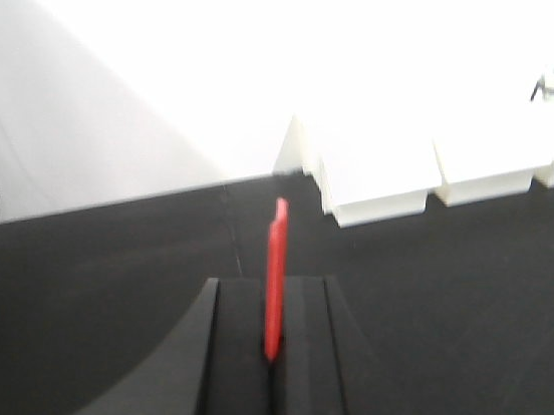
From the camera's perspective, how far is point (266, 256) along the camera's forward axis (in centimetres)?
68.1

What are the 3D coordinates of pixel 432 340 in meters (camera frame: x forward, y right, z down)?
(0.523, 0.160, 0.137)

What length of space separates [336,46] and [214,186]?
0.32m

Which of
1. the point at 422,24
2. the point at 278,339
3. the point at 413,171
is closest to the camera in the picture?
the point at 278,339

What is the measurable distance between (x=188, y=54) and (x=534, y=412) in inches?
25.10

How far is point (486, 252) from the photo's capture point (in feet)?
2.09

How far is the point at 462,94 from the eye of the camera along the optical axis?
871 mm

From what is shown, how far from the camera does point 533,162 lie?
69.9 centimetres

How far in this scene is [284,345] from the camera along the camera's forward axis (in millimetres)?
93

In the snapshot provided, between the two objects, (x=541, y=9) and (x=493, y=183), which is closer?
(x=493, y=183)

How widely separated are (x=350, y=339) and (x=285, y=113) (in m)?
0.77

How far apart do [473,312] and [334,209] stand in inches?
9.27

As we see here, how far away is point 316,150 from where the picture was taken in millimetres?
727

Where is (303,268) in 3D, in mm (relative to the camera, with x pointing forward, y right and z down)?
(644, 35, 78)

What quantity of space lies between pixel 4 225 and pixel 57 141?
176mm

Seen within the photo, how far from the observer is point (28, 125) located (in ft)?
2.53

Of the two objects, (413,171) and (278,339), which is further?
(413,171)

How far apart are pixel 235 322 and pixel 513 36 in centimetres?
91.2

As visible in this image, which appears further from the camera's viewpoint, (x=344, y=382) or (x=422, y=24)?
(x=422, y=24)

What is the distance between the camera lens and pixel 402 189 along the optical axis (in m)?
0.68

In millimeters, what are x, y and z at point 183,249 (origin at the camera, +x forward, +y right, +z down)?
(717, -135, 60)

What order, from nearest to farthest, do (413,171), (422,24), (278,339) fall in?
(278,339) < (413,171) < (422,24)

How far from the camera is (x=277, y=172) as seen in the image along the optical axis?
89.1cm
